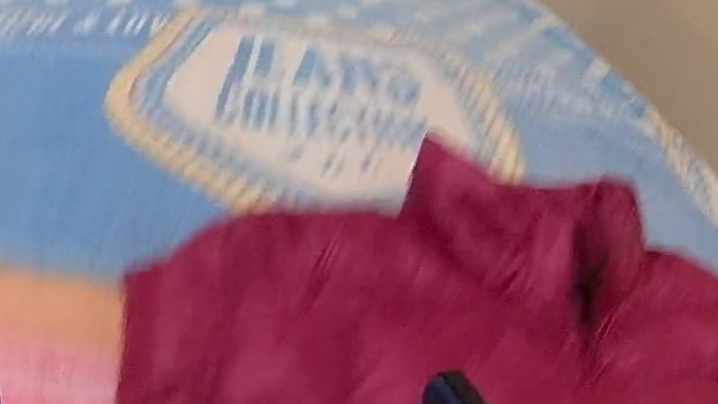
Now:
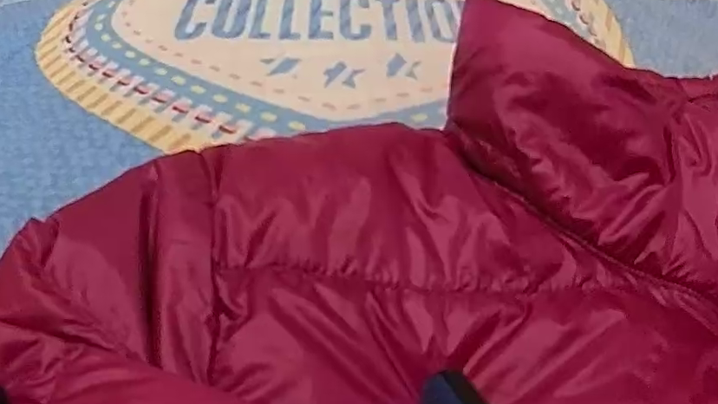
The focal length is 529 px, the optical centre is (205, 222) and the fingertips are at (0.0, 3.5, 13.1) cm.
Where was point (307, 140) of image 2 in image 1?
[329, 217]
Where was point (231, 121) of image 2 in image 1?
[266, 189]
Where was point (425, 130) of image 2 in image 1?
[390, 215]
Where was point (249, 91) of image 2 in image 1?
[275, 170]
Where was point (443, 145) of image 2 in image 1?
[404, 223]
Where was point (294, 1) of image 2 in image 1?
[297, 104]
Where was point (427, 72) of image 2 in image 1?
[385, 170]
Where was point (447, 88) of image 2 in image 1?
[402, 189]
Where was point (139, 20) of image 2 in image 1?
[186, 99]
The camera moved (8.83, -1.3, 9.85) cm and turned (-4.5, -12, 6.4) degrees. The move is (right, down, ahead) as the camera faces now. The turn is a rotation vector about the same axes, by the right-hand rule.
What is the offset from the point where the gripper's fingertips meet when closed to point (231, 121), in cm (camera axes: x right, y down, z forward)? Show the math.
Same point in image 1: (266, 189)
Lens distortion: small
With the camera's turn undone = (266, 189) rotated by (4.5, 12, -6.4) degrees = (377, 131)
Disparity in x = 377 - 231 = 146 px
Pixels from centre = 377 - 205 = 172 px
Depth = (focal length * move right - pixels from centre * move ahead) / disparity = (529 * 8.83 - 172 * 9.85) / 146 = (4671.07 - 1694.2) / 146 = 2976.87 / 146 = 20.4 cm
Right of the camera = (x - centre x) * depth / focal length = (231 - 205) * 20.4 / 529 = 1.0 cm
Down from the camera = (y - centre y) * depth / focal length = (121 - 222) * 20.4 / 529 = -3.9 cm
Offset = (right, down, depth) - fingertips = (1.0, -3.9, 20.4) - (0.0, 3.5, 13.1) = (1.0, -7.4, 7.3) cm
Between the fingers? no
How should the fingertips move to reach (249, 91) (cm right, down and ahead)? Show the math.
Same point in image 1: (275, 170)
Lens distortion: small
With the camera's turn undone = (275, 170) rotated by (4.5, 12, -6.4) degrees = (385, 109)
Disparity in x = 385 - 249 = 136 px
Pixels from centre = 385 - 205 = 180 px
Depth = (focal length * move right - pixels from centre * move ahead) / disparity = (529 * 8.83 - 180 * 9.85) / 136 = (4671.07 - 1773) / 136 = 2898.07 / 136 = 21.3 cm
Right of the camera = (x - centre x) * depth / focal length = (249 - 205) * 21.3 / 529 = 1.8 cm
Down from the camera = (y - centre y) * depth / focal length = (91 - 222) * 21.3 / 529 = -5.3 cm
Offset = (right, down, depth) - fingertips = (1.8, -5.3, 21.3) - (0.0, 3.5, 13.1) = (1.8, -8.8, 8.2) cm
Between the fingers? no
